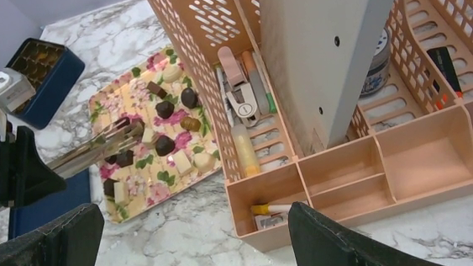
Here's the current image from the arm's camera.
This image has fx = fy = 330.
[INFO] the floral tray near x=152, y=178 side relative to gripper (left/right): left
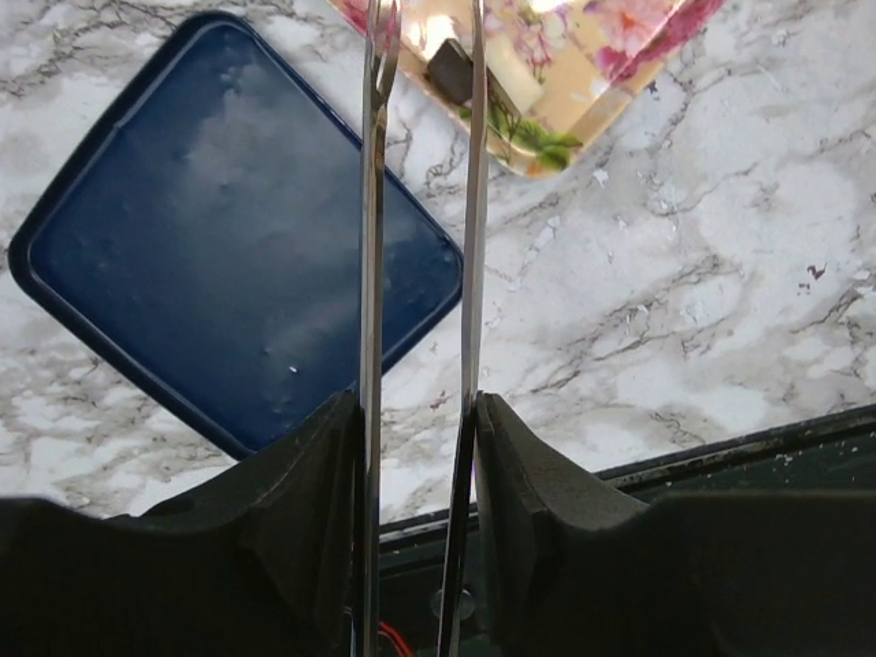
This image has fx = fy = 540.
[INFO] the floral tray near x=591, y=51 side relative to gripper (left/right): right
